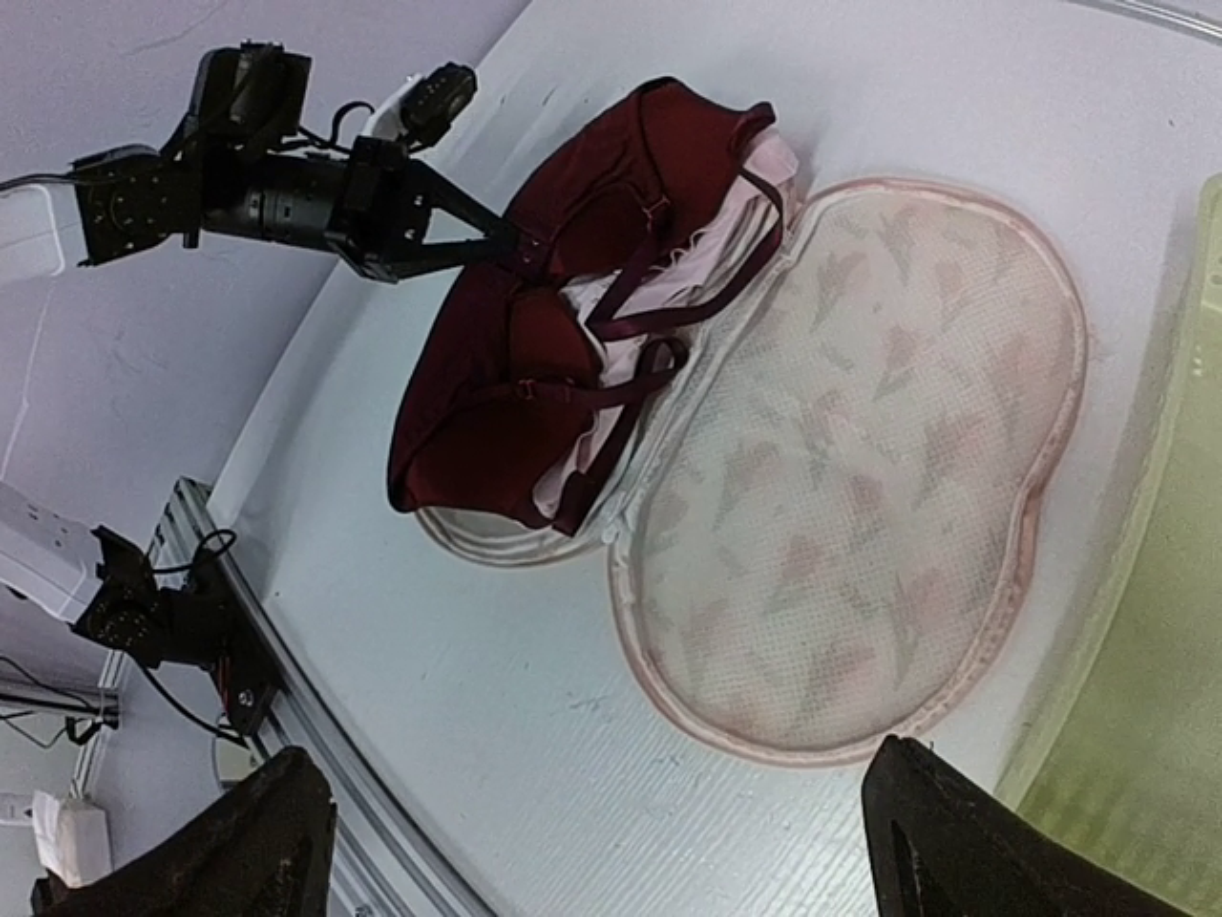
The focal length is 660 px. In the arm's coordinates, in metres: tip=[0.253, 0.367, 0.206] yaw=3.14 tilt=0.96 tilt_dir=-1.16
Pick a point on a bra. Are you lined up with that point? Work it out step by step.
Bra: pixel (503, 396)
Spot straight below the gripper: (837, 728)
Error right in the picture ≈ -0.155 m
Error up in the picture ≈ 0.186 m
Picture right, in the arm's axes = (cos(yaw), sin(yaw)) = (cos(3.14), sin(3.14)) = (-1.000, 0.002)
Picture up, in the arm's axes = (-sin(yaw), cos(yaw)) = (-0.002, -1.000)
Move = error right × picture right + error up × picture up = -0.155 × (-1.000, 0.002) + 0.186 × (-0.002, -1.000) = (0.155, -0.186) m
Goal = tip + move = (0.253, 0.367) + (0.155, -0.186) = (0.408, 0.181) m
Distance to move = √(0.155² + (-0.186)²) = 0.242 m
Lined up (within 0.02 m)? 0.242 ≥ 0.02, so no
